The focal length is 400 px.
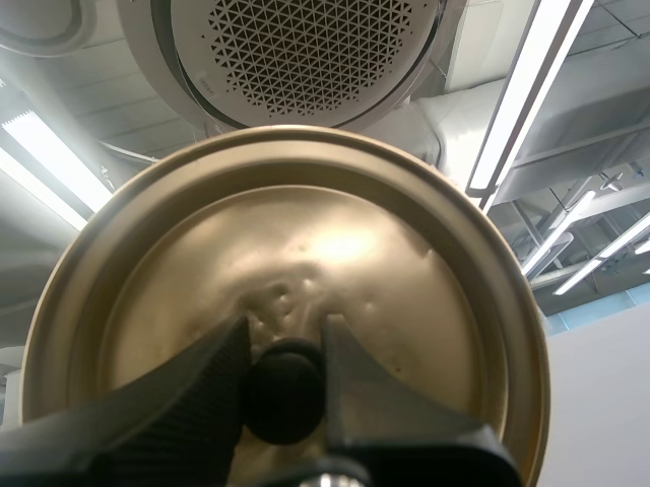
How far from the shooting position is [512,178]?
241.2 centimetres

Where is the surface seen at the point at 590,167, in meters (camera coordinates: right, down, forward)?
(1.700, -0.492, 2.575)

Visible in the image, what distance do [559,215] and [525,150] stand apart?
207.8 cm

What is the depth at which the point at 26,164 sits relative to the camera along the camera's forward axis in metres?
1.205

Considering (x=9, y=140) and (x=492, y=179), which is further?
(x=492, y=179)

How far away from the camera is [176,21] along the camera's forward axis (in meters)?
0.836

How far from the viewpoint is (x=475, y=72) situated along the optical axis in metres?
2.102

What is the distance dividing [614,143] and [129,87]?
277.6cm

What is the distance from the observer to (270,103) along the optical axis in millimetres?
1063

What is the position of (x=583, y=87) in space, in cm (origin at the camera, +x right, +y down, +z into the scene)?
(129.8, -80.1, 201.9)

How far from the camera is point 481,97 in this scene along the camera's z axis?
7.038 feet

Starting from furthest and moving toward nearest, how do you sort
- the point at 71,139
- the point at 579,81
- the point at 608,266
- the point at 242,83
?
the point at 608,266 > the point at 579,81 > the point at 71,139 > the point at 242,83

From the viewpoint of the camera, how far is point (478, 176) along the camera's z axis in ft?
7.051

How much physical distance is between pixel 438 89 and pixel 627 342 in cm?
188.6

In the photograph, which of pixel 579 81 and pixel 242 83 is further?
pixel 579 81

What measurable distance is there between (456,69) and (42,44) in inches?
70.03

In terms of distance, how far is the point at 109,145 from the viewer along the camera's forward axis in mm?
2058
